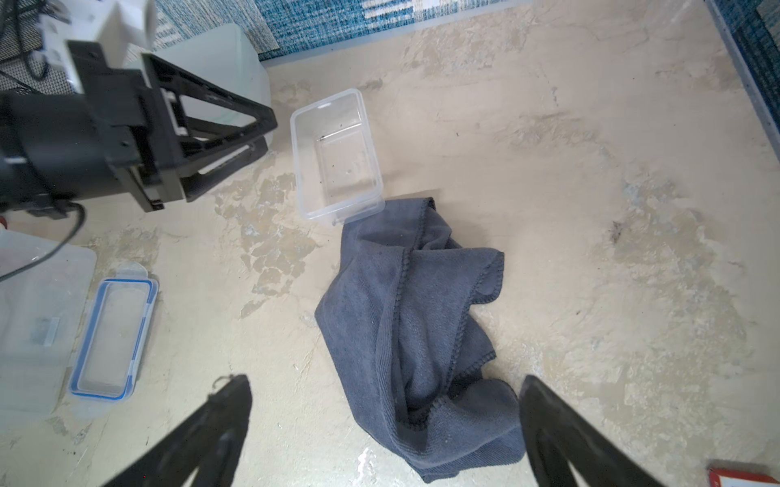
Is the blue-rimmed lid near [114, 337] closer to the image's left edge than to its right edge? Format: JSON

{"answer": "yes"}

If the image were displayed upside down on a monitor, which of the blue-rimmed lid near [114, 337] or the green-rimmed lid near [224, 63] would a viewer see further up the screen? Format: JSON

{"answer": "the blue-rimmed lid"}

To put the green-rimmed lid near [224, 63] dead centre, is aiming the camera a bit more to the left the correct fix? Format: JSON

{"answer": "yes"}

